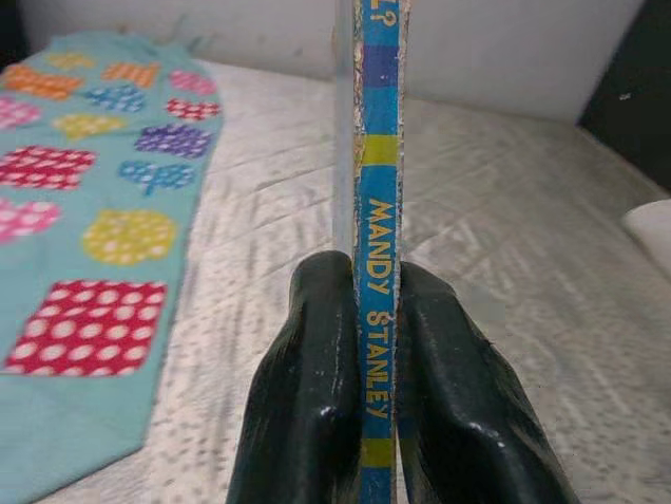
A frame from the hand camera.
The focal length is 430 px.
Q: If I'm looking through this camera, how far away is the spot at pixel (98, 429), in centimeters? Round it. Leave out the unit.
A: 40
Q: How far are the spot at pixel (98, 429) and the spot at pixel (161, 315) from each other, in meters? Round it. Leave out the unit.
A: 0.15
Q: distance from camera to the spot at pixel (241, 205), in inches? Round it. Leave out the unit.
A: 29
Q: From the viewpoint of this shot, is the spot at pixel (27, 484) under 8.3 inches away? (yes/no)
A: no
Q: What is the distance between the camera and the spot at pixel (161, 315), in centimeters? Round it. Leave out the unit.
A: 52
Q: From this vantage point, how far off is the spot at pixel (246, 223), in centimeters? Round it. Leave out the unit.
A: 70
